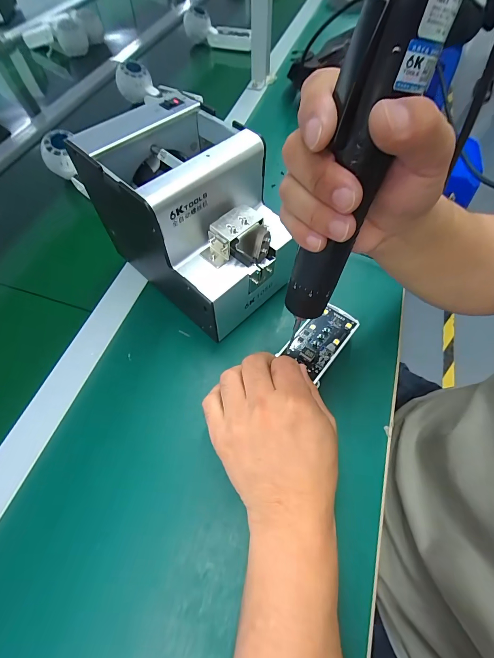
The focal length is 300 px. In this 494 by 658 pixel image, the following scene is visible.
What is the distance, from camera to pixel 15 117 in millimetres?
902

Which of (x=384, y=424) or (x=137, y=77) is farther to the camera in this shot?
(x=137, y=77)

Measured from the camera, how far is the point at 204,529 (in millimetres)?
245

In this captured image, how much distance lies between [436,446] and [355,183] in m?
0.287

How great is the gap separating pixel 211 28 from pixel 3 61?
50.7 centimetres

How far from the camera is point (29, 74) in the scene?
0.841 metres

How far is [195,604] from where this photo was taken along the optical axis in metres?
0.223

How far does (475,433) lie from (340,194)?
0.827ft

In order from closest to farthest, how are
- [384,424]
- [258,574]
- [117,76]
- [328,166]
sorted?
[328,166] → [258,574] → [384,424] → [117,76]

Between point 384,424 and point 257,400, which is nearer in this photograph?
point 257,400

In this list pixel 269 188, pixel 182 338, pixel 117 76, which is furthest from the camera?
pixel 117 76

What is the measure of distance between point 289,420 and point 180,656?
18.6 cm

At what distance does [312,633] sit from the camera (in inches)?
6.35

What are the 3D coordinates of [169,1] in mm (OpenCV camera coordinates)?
(-241, -1012, 928)

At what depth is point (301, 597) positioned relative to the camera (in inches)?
6.62

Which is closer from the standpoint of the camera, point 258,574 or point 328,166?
point 328,166

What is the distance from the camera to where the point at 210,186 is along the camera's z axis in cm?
24.8

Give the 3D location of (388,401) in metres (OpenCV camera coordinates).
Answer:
(0.144, 0.073, 0.304)

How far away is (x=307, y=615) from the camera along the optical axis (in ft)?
0.540

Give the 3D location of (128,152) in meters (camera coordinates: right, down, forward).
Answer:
(-0.104, -0.155, 0.264)

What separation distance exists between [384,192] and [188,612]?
31.6 centimetres

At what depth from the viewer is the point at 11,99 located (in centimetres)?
86.7

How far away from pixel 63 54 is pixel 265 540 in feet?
3.373
